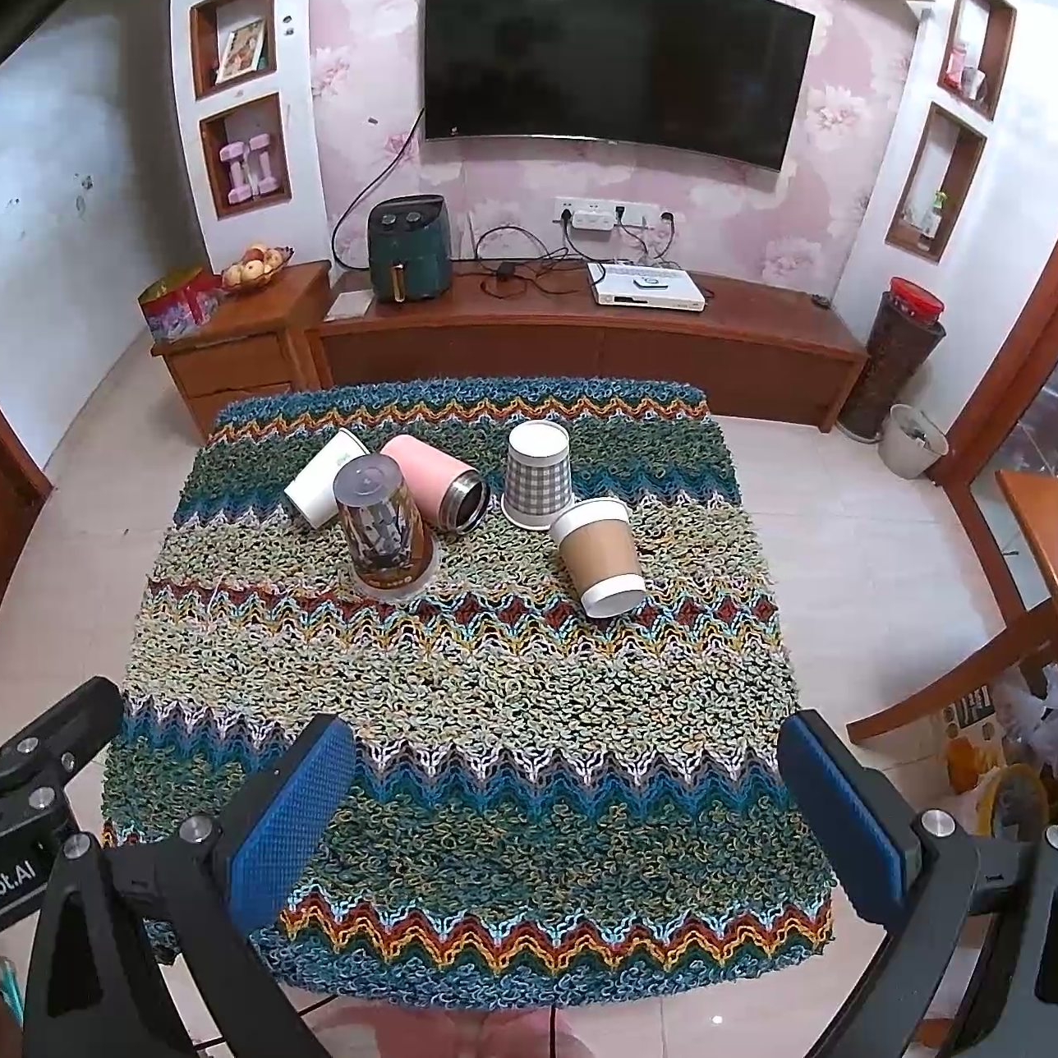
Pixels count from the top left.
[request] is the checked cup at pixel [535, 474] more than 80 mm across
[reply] no
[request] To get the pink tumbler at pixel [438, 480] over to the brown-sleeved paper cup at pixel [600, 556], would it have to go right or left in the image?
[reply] right
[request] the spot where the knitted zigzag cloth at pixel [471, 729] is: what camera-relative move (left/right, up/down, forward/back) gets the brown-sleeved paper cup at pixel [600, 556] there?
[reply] left: 100 mm, down: 134 mm and back: 25 mm
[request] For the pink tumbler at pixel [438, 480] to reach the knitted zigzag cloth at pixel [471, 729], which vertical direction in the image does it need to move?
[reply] down
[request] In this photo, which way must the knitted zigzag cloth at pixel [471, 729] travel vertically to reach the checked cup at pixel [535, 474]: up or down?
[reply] up
